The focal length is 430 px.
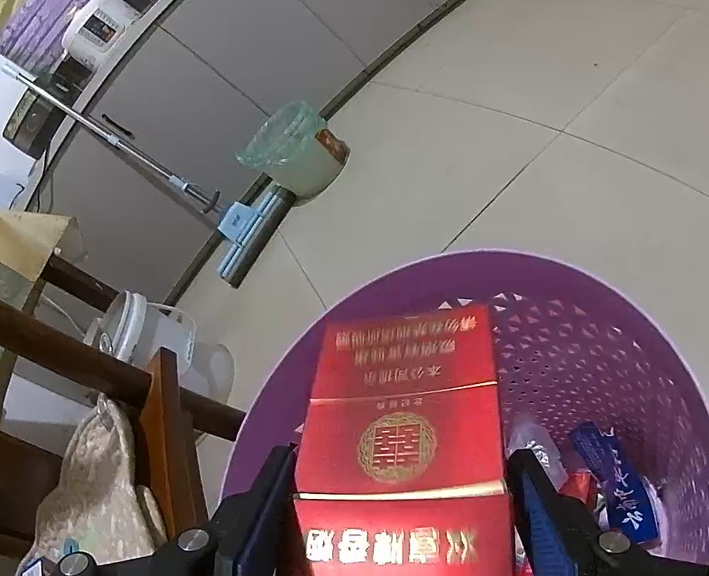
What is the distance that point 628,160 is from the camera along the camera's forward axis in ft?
2.023

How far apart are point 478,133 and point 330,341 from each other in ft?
3.019

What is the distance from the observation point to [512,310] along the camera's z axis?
187mm

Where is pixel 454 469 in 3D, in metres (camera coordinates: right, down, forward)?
(0.023, 0.042, 0.092)

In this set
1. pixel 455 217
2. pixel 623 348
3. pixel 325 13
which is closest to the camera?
pixel 623 348

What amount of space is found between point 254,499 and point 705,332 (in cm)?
56.9

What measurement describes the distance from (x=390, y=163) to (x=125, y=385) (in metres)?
0.915

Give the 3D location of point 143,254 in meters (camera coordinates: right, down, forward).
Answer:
(-0.793, -0.144, 1.483)

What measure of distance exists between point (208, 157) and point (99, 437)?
1.259m

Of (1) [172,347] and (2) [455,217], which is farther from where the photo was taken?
(1) [172,347]

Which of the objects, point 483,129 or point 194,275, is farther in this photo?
point 194,275

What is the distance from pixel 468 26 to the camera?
1.266 metres

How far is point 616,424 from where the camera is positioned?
21.6 cm

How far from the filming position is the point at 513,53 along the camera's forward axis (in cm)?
100.9

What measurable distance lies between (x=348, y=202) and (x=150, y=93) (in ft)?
2.641

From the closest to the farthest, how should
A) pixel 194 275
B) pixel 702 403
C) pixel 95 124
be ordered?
pixel 702 403 < pixel 95 124 < pixel 194 275

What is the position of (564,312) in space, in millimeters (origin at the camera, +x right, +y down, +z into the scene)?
(86, 8, 162)

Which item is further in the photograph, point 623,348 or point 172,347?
point 172,347

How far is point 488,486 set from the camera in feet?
0.287

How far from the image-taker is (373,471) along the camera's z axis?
0.318 ft

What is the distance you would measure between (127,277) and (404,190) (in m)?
1.120

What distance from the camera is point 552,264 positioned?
0.452 ft

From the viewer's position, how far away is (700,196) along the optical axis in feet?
1.624
